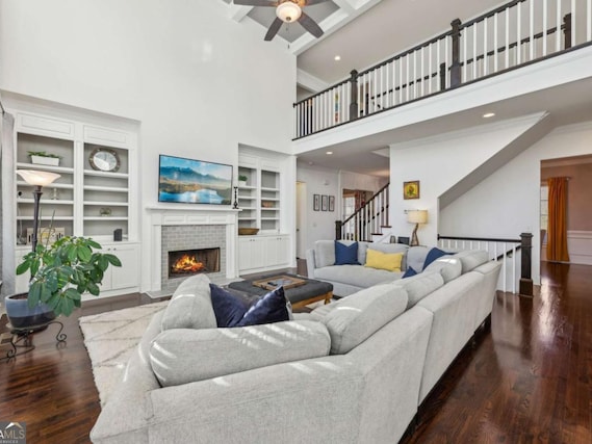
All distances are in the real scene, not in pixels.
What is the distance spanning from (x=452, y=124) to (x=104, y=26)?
17.9ft

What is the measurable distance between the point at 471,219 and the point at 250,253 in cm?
450

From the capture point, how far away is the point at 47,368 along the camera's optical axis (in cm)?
225

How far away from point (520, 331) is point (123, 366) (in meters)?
3.78

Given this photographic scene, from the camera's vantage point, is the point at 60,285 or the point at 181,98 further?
the point at 181,98

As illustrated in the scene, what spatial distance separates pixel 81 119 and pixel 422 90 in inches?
247

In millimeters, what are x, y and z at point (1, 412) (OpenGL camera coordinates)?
(-1781, -1152, -1752)

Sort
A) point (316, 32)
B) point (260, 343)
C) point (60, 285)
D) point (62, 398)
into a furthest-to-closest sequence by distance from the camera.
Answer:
point (316, 32)
point (60, 285)
point (62, 398)
point (260, 343)

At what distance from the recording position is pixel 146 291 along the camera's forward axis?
4532 mm

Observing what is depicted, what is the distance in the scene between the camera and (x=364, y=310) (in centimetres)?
131

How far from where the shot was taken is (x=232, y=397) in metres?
0.88

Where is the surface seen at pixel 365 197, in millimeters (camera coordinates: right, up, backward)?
(2418, 865, -10244)

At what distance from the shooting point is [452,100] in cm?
424

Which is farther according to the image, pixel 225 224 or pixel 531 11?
pixel 225 224

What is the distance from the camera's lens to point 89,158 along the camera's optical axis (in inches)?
175

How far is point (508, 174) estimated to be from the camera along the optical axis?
5.47 metres

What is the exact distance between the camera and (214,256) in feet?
17.9

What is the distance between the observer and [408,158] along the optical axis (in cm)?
592

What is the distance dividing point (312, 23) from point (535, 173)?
453cm

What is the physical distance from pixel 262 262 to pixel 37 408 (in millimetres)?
4642

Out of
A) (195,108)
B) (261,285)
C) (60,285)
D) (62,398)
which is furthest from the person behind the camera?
(195,108)

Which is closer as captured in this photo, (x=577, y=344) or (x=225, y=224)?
(x=577, y=344)

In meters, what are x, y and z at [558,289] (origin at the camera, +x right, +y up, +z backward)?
(4.27, -1.10, -4.84)
